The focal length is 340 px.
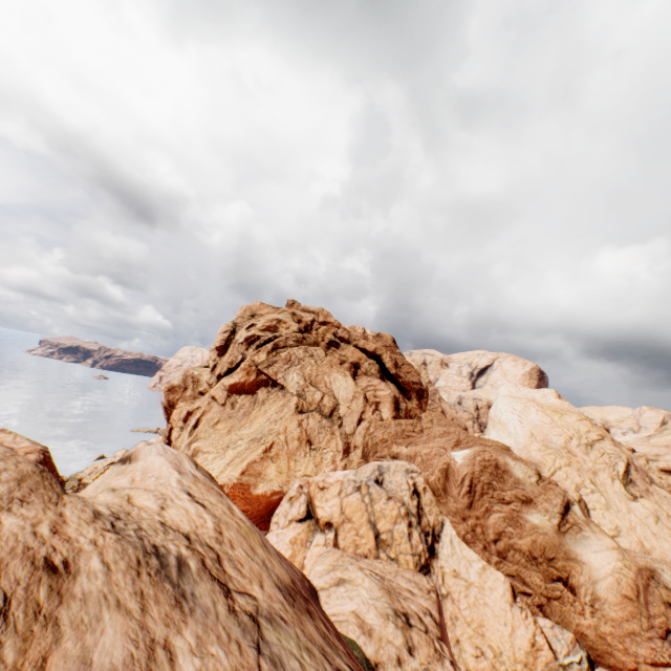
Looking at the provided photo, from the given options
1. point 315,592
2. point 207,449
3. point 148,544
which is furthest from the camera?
point 207,449

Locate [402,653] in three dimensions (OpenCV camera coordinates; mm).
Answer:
(1224, 5850, 6168)

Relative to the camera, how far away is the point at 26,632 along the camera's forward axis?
209 centimetres

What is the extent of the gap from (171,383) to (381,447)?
36672 mm

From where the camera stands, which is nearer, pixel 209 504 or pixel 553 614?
pixel 209 504

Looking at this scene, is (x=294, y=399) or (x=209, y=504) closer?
(x=209, y=504)

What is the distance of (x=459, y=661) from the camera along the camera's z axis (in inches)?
779

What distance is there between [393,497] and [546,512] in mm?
11118

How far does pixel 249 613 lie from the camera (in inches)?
123

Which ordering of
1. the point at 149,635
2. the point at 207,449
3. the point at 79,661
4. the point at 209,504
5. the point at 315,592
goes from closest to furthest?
the point at 79,661
the point at 149,635
the point at 209,504
the point at 315,592
the point at 207,449

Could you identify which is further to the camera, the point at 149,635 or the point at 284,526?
the point at 284,526

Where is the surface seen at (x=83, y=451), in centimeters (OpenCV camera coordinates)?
(-5975, 2745, 7950)

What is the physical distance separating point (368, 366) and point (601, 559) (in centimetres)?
2901

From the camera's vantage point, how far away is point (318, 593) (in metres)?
7.41

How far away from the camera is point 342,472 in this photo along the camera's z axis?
29.1 m

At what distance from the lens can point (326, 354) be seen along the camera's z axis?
4147 cm

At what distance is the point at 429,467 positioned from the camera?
93.2ft

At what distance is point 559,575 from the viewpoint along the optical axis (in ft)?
74.6

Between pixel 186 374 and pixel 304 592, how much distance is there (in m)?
53.7

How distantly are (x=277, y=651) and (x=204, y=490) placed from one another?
2371 millimetres

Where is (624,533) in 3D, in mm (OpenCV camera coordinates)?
(22653, 15500, 26312)

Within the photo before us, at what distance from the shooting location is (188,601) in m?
2.89

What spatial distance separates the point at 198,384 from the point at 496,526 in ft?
140
